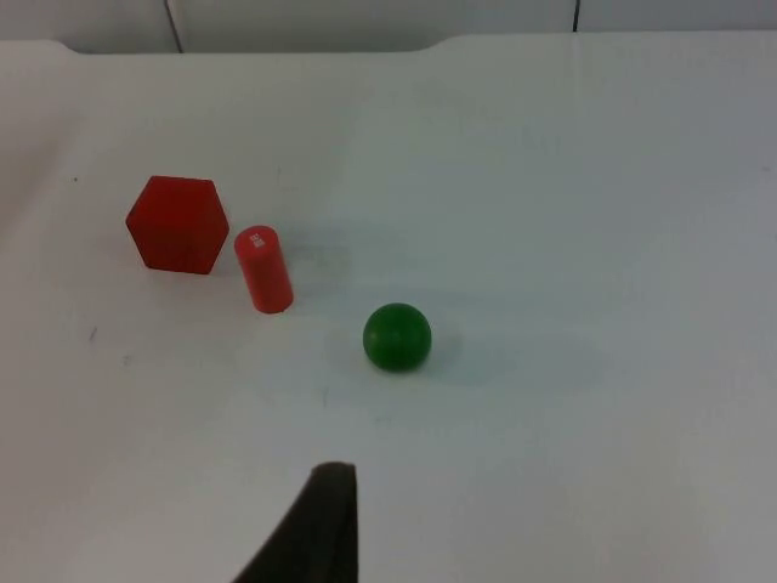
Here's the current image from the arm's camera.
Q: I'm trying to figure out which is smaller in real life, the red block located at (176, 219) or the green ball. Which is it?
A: the green ball
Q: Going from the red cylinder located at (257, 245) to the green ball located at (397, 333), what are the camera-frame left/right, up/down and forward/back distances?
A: right by 8.9 cm, down by 5.5 cm, back by 1.9 cm
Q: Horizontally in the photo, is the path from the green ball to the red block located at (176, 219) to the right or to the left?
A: left
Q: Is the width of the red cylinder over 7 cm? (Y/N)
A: N
